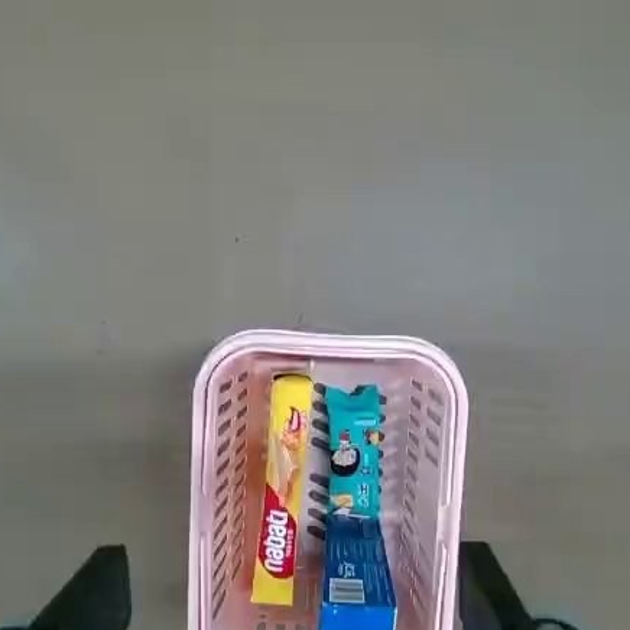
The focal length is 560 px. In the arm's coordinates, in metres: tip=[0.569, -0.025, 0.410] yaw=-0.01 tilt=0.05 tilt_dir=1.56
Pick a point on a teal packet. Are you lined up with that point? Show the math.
Teal packet: at (351, 411)
Spot straight below the gripper: (323, 379)
Gap right in the picture ≈ 0.026 m
Gap up in the picture ≈ -0.027 m
Picture right, in the arm's axes = (cos(yaw), sin(yaw)) = (cos(-0.01), sin(-0.01)) = (1.000, -0.010)
Picture up, in the arm's axes = (-sin(yaw), cos(yaw)) = (0.010, 1.000)
Move = gap right · picture right + gap up · picture up = 0.026 · (1.000, -0.010) + (-0.027) · (0.010, 1.000) = (0.026, -0.027) m
Goal = tip + move = (0.569, -0.025) + (0.026, -0.027) = (0.595, -0.052) m
Distance to move = √(0.026² + (-0.027)²) = 0.037 m
Lined up (within 0.02 m)? 0.037 ≥ 0.02, so no
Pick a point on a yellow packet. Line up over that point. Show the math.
Yellow packet: at (291, 393)
Spot straight below the gripper: (323, 379)
Gap right in the picture ≈ -0.025 m
Gap up in the picture ≈ 0.000 m
Picture right, in the arm's axes = (cos(yaw), sin(yaw)) = (cos(-0.01), sin(-0.01)) = (1.000, -0.010)
Picture up, in the arm's axes = (-sin(yaw), cos(yaw)) = (0.010, 1.000)
Move = gap right · picture right + gap up · picture up = -0.025 · (1.000, -0.010) + 0.000 · (0.010, 1.000) = (-0.025, 0.000) m
Goal = tip + move = (0.569, -0.025) + (-0.025, 0.000) = (0.544, -0.025) m
Distance to move = √((-0.025)² + 0.000²) = 0.025 m
Lined up before the move (within 0.02 m)? 0.025 ≥ 0.02, so no
